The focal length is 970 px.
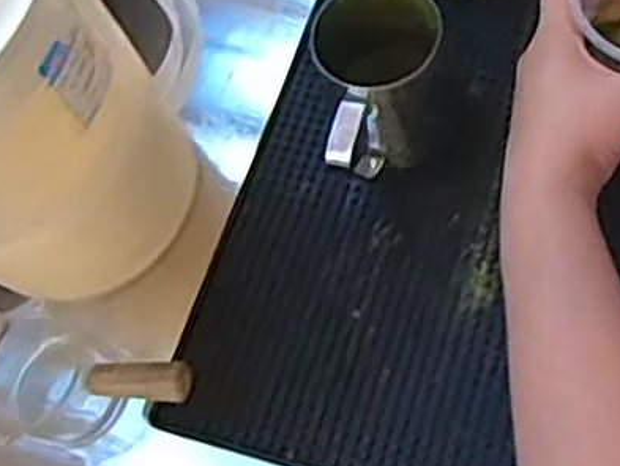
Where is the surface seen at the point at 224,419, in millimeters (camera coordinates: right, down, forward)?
(-40, 93, 519)

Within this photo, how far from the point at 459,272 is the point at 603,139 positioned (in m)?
0.137

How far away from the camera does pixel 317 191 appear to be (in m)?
0.554

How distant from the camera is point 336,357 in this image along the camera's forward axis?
529mm

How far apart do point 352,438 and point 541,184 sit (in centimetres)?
17.5

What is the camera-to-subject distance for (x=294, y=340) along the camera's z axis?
1.747 ft

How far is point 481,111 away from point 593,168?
0.508 feet

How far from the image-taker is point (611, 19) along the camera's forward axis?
505mm

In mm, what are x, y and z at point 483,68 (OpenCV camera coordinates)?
(105, -99, 572)

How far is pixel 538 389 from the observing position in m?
0.374

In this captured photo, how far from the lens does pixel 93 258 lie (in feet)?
1.759

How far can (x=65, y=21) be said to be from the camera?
41.8 cm

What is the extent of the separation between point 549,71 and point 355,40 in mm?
139

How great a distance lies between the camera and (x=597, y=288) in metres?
0.393

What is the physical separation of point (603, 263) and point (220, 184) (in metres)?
0.325

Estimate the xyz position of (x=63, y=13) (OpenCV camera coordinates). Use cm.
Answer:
(-10.1, -9.2, 41.8)

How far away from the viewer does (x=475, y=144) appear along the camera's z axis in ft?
1.840
